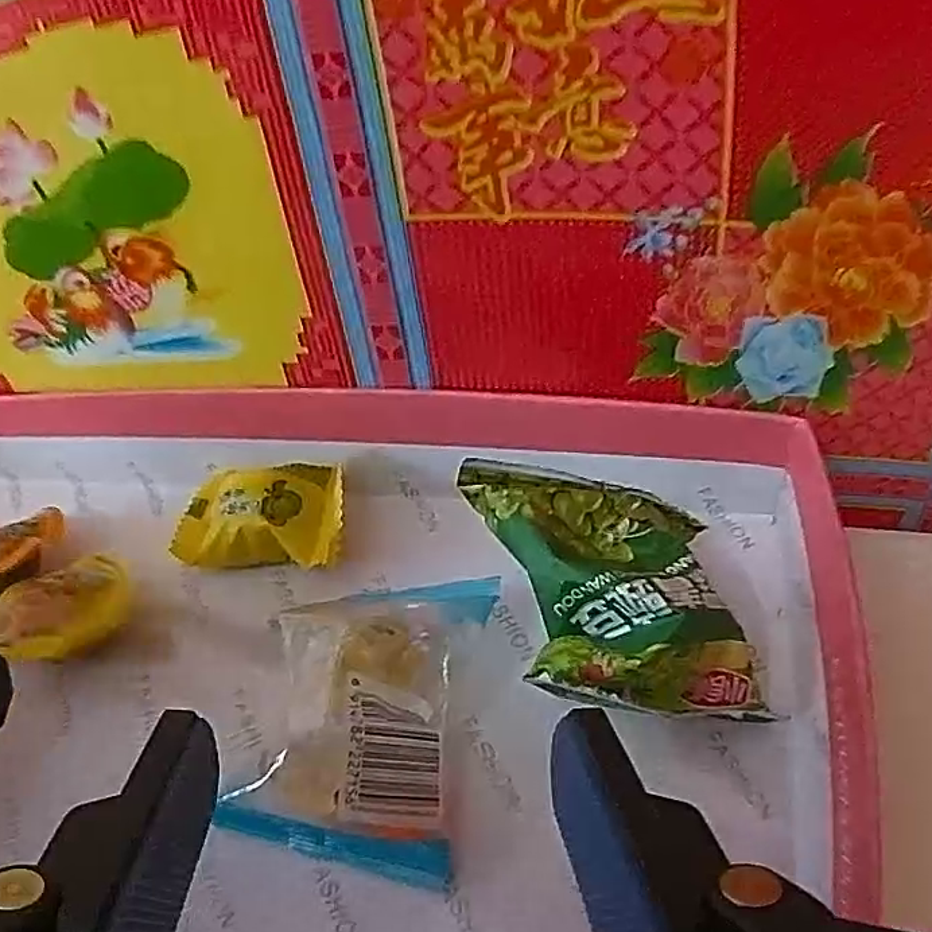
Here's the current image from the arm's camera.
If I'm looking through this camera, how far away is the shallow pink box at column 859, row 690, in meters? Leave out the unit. 0.131
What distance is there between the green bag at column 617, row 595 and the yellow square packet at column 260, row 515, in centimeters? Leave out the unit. 8.9
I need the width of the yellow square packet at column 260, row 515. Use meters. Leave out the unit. 0.025
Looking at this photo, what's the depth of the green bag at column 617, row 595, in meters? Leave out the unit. 0.153
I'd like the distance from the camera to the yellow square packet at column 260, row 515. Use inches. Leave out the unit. 7.8
